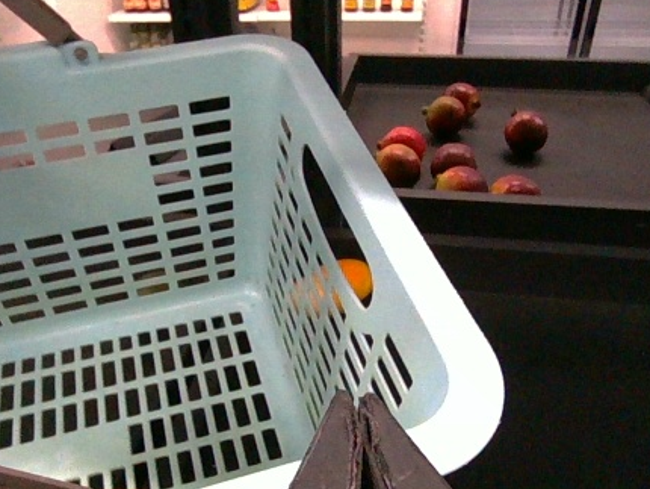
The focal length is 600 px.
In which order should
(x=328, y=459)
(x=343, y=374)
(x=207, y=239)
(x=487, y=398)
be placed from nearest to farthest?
(x=328, y=459), (x=487, y=398), (x=343, y=374), (x=207, y=239)

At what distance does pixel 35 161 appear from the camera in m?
0.356

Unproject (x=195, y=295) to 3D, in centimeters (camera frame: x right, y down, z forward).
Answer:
(-9.9, 3.9, 45.6)

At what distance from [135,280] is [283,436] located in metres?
0.158

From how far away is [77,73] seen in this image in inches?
13.26

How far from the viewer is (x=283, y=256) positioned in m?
0.384

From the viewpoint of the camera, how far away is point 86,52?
13.24 inches

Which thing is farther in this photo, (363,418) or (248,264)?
(248,264)

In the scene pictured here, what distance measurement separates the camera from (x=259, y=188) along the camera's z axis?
0.408 m

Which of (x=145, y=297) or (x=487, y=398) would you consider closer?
(x=487, y=398)

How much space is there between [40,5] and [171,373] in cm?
23.9

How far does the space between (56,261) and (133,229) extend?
6.1cm

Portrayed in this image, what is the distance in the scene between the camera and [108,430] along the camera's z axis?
37.9 cm

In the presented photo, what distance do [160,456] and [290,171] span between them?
0.195m

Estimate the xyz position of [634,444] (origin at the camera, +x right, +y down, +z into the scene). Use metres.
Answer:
(0.305, 0.197, 0.589)

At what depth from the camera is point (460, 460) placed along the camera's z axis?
168 millimetres

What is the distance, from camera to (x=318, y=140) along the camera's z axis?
303 millimetres

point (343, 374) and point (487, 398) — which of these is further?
point (343, 374)

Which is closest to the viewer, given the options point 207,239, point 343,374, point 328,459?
point 328,459

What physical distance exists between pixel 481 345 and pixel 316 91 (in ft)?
0.580

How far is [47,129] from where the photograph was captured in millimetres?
351

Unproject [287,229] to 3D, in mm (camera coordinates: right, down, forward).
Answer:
(-23, -9, 370)

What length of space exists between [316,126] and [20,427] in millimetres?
274
